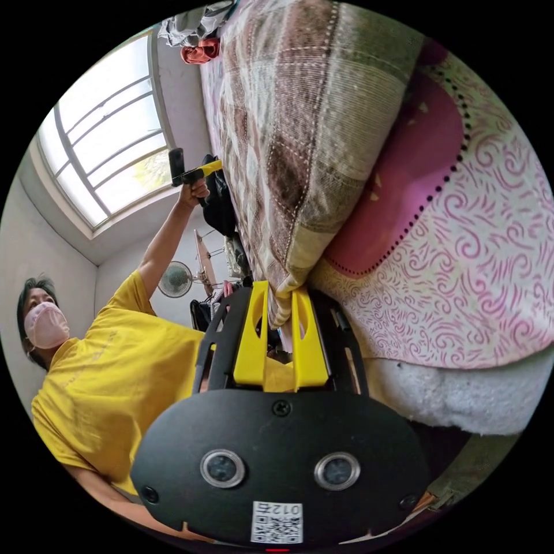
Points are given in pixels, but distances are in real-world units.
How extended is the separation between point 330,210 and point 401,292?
47 millimetres

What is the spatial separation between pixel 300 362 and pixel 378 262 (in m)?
0.058

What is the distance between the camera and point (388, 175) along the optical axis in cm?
4.2

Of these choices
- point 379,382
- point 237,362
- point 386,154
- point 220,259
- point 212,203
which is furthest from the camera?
point 220,259

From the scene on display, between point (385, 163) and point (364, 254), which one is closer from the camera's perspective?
point (385, 163)

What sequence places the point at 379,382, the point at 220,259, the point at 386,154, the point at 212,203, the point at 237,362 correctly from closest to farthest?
the point at 386,154 < the point at 237,362 < the point at 379,382 < the point at 212,203 < the point at 220,259

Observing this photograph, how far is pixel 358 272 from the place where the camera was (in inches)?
3.37

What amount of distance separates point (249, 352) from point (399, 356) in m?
0.080

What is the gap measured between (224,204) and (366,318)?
1045mm

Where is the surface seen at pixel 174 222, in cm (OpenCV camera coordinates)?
(-31.5, -18.2, 41.5)

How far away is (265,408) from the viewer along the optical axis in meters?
0.043

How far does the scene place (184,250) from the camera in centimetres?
216.6

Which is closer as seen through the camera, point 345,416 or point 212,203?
point 345,416

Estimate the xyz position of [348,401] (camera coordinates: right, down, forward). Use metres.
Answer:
(0.024, 0.041, 0.044)

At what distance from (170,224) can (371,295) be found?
0.536 meters

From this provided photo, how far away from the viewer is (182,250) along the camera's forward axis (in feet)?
7.099

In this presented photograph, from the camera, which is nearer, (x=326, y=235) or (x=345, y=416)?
(x=345, y=416)

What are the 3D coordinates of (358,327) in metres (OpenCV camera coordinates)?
(0.057, 0.032, 0.102)

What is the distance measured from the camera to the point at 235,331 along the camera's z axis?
7.7cm

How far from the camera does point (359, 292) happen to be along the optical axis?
0.301 ft

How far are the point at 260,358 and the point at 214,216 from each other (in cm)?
104.8

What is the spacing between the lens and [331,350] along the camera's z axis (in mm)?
70

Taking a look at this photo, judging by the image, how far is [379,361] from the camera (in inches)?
3.43
